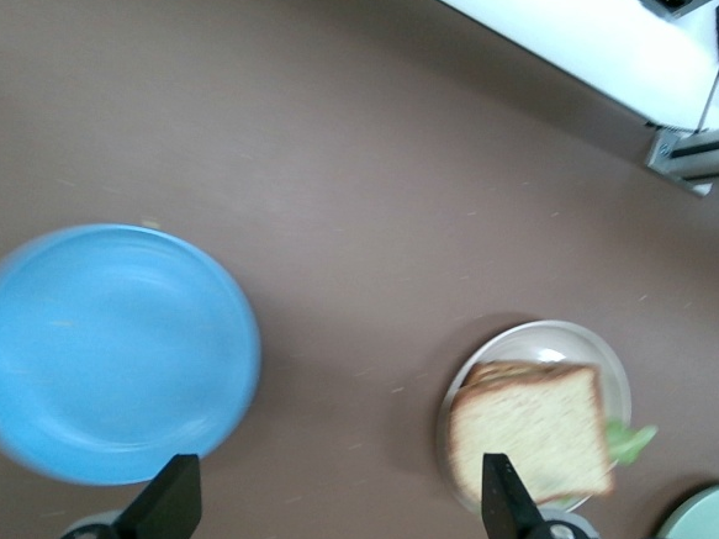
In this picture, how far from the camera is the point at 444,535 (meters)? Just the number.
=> 0.46
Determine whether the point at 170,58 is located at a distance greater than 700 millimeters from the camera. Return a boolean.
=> False
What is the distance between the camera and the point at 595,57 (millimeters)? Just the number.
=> 457
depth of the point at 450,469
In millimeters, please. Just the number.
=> 431
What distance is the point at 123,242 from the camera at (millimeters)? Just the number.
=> 365
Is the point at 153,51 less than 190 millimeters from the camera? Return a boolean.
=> False
